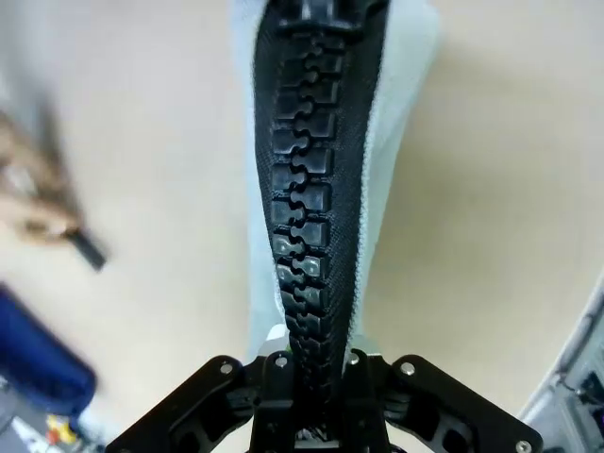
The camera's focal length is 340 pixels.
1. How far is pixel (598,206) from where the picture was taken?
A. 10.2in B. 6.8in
B.
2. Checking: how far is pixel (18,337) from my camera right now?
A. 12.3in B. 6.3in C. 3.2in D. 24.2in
A.
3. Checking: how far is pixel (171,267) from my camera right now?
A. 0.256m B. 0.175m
A.
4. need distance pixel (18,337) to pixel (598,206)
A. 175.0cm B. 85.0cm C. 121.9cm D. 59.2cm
D.
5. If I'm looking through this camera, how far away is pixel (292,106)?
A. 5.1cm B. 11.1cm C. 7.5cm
C.
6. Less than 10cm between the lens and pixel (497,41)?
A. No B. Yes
A.
